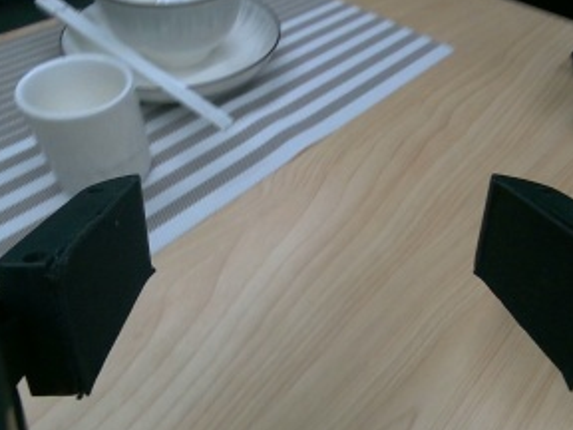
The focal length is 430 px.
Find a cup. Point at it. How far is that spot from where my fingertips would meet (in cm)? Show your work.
Where the fingertips would meet: pixel (305, 196), depth ~ 10.8 cm
Cup: pixel (76, 100), depth ~ 27.6 cm
Ahead = object depth - fingertip depth = 27.6 - 10.8 = 16.8 cm
Right of the fingertips ~ -14.0 cm
Down from the fingertips ~ -6.9 cm
Distance = sqrt(ahead**2 + right**2 + down**2) = sqrt(16.8**2 + (-14.0)**2 + (-6.9)**2) = 22.9 cm
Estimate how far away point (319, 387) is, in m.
0.21
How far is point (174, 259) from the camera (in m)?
0.25
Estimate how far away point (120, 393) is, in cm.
20.1
